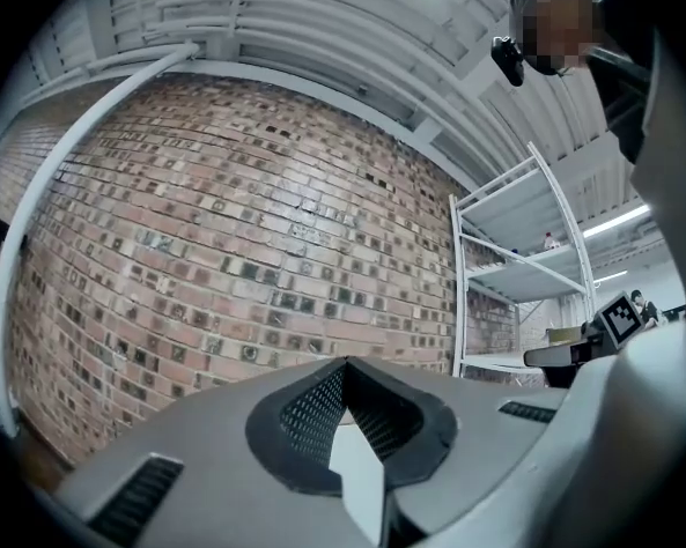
> Who's closer to the camera, the spot at [319, 215] or the spot at [374, 209]?
the spot at [319, 215]
> Who's closer to the camera, the spot at [396, 308] or the spot at [435, 163]?
the spot at [396, 308]
> Who's closer to the camera, the spot at [267, 387] or the spot at [410, 269]?
the spot at [267, 387]
> Find the depth of the spot at [395, 142].
approximately 97.8 centimeters
> Between the spot at [319, 215] and the spot at [410, 269], what's the distance?
approximately 45.8 centimeters
> What distance separates the spot at [395, 142] from the spot at [267, 387]?
approximately 136.7 centimeters
